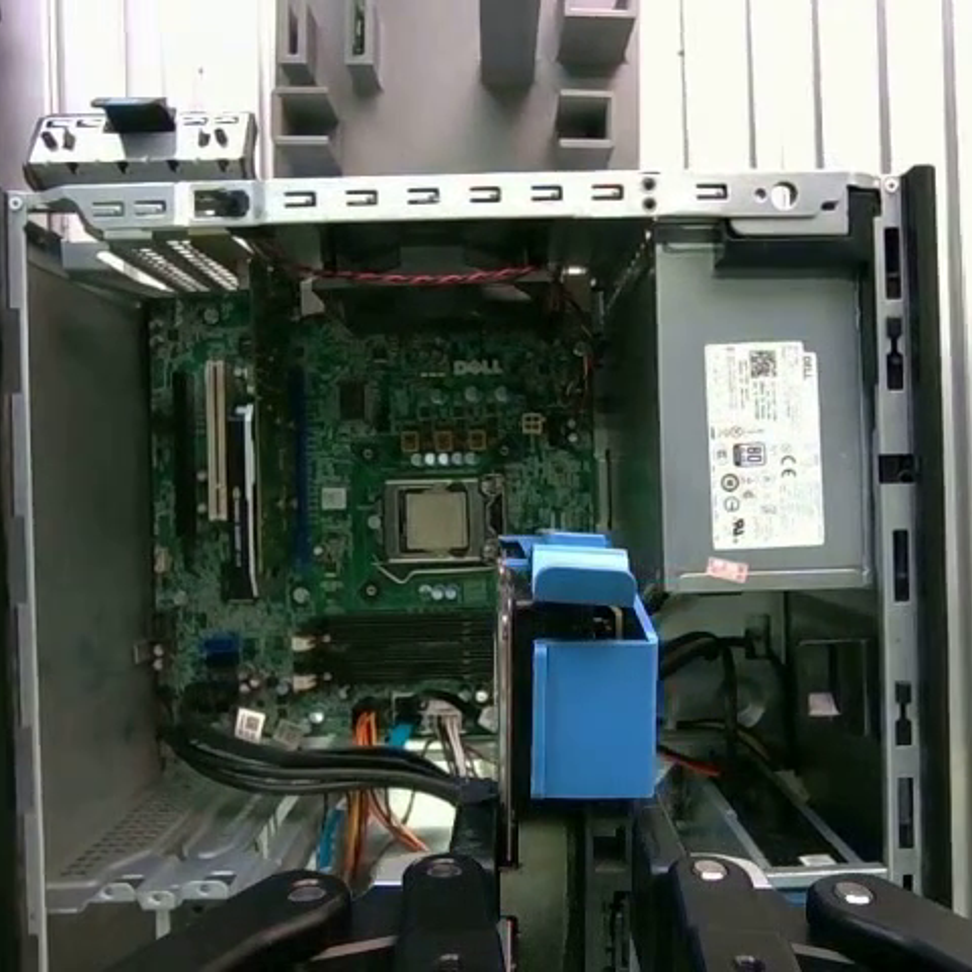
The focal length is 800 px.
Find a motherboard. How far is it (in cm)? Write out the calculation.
Location: (345, 464)
Edges: (155, 515), (595, 511)
Size in pixels = sqrt((595 - 155)^2 + (515 - 511)^2) = 440 px
True size: about 24.0 cm
Distance from the camera = focal length * true size / size in pixels = 800 * 24.0 / 440 = 43.6 cm
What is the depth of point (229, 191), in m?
0.28
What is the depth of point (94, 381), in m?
0.38
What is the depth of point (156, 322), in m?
0.43
